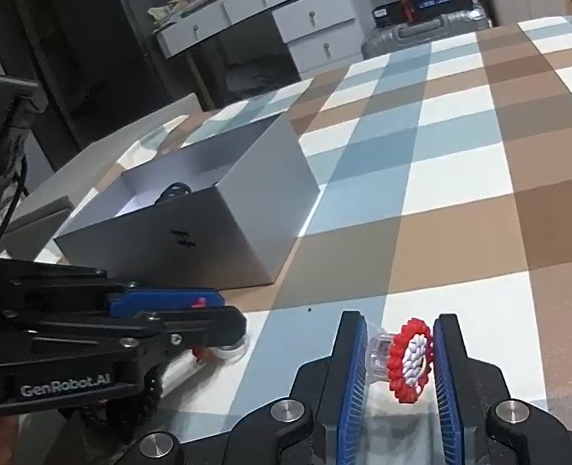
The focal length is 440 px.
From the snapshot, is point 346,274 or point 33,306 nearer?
point 33,306

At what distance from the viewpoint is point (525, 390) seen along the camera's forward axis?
0.394ft

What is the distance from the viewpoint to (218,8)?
174.6 centimetres

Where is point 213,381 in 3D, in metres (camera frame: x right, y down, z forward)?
(-0.037, 0.070, 0.199)

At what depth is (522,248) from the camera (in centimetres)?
17.1

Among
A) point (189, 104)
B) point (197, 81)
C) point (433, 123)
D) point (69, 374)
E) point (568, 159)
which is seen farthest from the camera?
point (197, 81)

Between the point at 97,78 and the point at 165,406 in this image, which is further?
the point at 97,78

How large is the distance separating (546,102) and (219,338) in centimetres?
27.5

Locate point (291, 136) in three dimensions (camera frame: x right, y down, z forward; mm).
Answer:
(3, -63, 284)

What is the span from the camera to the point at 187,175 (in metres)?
0.346

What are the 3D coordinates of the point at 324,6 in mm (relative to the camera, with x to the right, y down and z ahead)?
(115, -922, 1618)

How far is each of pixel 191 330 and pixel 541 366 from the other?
0.453 ft

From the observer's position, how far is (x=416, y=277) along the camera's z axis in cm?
19.2

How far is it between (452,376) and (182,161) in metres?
0.294

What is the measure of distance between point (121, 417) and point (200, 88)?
2.204 m

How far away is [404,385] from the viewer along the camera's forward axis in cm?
10.6

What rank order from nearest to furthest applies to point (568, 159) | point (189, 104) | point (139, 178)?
point (568, 159) → point (139, 178) → point (189, 104)

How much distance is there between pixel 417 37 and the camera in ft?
4.430

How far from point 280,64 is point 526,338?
2128 millimetres

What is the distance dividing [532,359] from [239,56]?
241.7cm

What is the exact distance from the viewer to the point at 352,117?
0.418 m

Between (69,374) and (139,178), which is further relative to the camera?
(139,178)

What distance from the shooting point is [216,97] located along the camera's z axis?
2.252m
